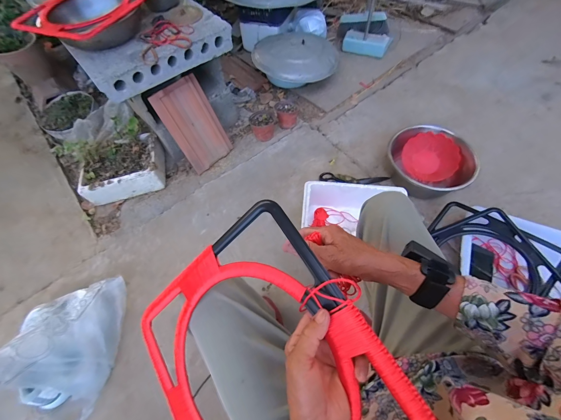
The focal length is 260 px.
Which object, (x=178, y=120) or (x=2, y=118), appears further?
(x=2, y=118)

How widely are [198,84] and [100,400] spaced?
1.08 metres

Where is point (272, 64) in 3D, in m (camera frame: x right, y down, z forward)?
(-0.041, -0.730, 1.296)

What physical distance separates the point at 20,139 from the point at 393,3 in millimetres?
2457

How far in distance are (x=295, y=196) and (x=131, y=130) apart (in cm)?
71.7

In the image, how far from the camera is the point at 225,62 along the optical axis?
1620mm

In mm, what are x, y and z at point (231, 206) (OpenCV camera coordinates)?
(-192, -15, 1019)

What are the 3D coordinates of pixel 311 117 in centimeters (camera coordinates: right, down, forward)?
(16.3, -48.3, 135.0)

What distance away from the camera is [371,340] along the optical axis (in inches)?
10.12

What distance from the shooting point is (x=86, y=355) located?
26.97 inches

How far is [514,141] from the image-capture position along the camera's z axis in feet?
3.84

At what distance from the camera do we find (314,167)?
1.12 m

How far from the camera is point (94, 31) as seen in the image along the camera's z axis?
0.76 metres

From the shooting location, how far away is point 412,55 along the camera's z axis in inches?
63.06

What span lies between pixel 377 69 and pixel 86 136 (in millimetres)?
1565

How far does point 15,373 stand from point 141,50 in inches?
36.58

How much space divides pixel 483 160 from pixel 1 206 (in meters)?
2.09

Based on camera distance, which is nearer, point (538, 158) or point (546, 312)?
point (546, 312)

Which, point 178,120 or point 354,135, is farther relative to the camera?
point 354,135

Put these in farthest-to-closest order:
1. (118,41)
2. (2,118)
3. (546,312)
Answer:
(2,118) → (118,41) → (546,312)

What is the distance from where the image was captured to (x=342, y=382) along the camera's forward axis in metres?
0.27

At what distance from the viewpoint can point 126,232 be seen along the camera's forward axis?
3.283 feet

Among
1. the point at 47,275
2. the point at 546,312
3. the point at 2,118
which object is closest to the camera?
the point at 546,312
